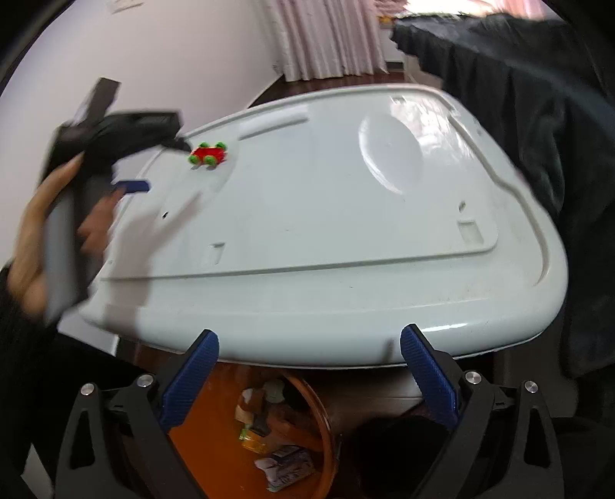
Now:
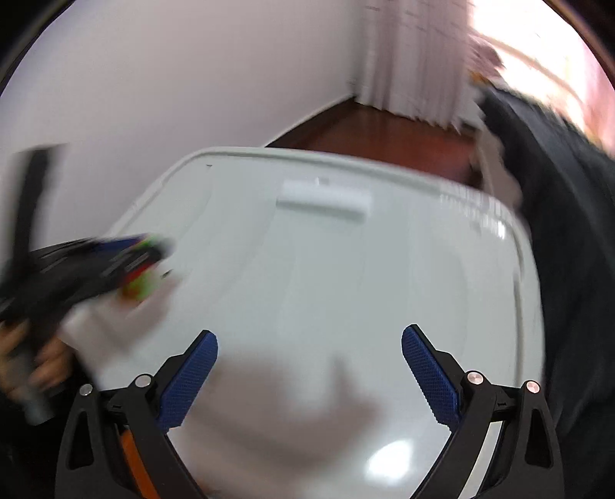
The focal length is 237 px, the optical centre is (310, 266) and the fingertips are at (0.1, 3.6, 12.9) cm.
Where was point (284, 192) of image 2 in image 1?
[241, 130]
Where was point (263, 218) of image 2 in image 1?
[231, 152]
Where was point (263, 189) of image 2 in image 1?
[225, 137]
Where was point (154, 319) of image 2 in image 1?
[161, 245]
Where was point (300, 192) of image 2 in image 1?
[252, 124]
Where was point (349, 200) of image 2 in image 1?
[290, 115]
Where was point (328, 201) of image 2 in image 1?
[275, 121]
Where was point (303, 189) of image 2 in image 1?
[254, 122]
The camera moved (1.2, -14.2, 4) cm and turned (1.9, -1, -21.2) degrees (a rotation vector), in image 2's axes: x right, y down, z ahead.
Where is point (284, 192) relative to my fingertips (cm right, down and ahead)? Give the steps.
Match in image 1: (241, 130)
Lens distortion: too large to triangulate
Depth by eye ~ 29.7 cm
Right of the camera ~ -3.4 cm
Down from the camera ~ -9.6 cm
Offset = (right, down, depth) - fingertips = (-3.4, -9.6, 29.7) - (0.1, 3.6, 12.9) = (-3.5, -13.2, 16.8) cm
Between the fingers? no
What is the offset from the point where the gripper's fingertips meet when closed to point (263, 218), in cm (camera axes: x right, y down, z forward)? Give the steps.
Match in image 1: (231, 152)
Lens distortion: too large to triangulate
Depth by eye ~ 29.6 cm
Right of the camera ~ -6.0 cm
Down from the camera ~ -6.2 cm
Offset = (right, down, depth) - fingertips = (-6.0, -6.2, 29.6) - (0.1, 3.6, 12.9) = (-6.1, -9.8, 16.7) cm
Between the fingers? no
